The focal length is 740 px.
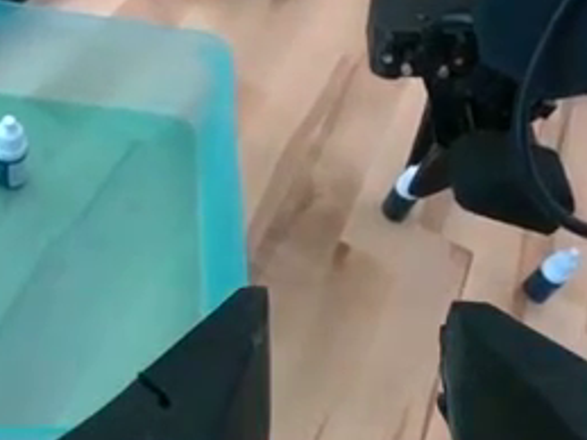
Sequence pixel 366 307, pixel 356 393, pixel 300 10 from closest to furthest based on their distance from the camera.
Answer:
1. pixel 356 393
2. pixel 366 307
3. pixel 300 10

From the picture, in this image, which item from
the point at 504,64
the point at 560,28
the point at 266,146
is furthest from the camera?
the point at 266,146

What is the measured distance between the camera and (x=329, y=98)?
551mm

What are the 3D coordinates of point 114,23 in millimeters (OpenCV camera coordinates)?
(-107, -117, 435)

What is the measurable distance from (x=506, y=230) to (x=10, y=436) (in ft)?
1.167

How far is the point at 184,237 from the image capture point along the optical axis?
43.8 cm

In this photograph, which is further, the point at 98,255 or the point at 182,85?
the point at 182,85

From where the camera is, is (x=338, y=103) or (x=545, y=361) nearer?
(x=545, y=361)

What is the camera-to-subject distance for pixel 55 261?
15.84 inches

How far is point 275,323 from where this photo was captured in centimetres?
42.2

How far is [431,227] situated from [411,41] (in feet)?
0.559

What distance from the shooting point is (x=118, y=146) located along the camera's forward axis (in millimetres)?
462

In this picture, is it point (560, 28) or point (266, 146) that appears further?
point (266, 146)

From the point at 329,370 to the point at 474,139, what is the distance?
150mm

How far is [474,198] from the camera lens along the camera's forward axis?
0.359m

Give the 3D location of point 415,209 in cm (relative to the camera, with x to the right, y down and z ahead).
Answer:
(8.5, -0.7, 50.8)

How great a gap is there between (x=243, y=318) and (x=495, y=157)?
0.287 meters

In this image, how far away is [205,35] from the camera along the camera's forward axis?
0.448 metres

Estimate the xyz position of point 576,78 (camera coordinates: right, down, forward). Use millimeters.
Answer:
(116, -58, 298)

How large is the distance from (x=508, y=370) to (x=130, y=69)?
1.364 ft

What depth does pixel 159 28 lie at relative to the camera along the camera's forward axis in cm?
44.2

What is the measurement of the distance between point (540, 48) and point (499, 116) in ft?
0.280

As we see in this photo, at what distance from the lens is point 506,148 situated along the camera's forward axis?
35.9 cm
